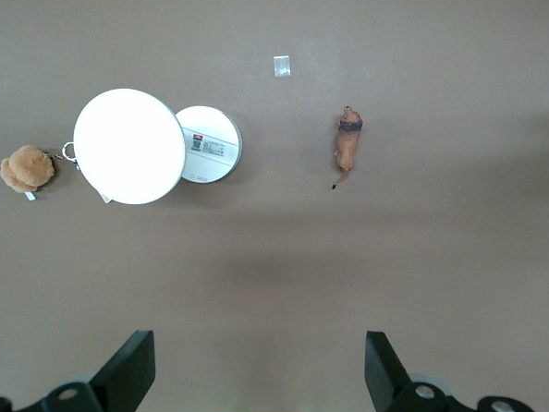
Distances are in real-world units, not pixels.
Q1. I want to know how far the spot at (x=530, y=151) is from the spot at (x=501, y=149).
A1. 4.7 centimetres

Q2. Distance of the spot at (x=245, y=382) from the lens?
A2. 66.7 centimetres

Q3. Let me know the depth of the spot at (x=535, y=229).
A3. 57.9 centimetres

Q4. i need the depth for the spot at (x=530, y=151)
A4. 55.4 centimetres

